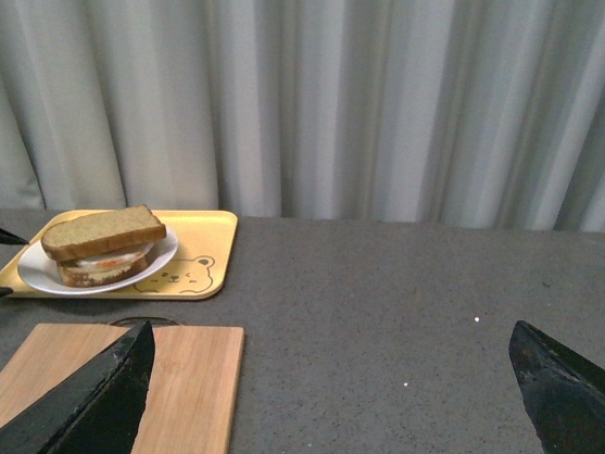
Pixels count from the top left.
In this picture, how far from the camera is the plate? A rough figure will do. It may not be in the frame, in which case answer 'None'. Maybe 22 in.
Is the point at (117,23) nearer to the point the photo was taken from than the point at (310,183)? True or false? True.
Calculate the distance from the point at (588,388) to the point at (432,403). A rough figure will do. 15 in
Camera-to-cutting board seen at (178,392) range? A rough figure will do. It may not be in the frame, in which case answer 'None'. Roughly 16 in.
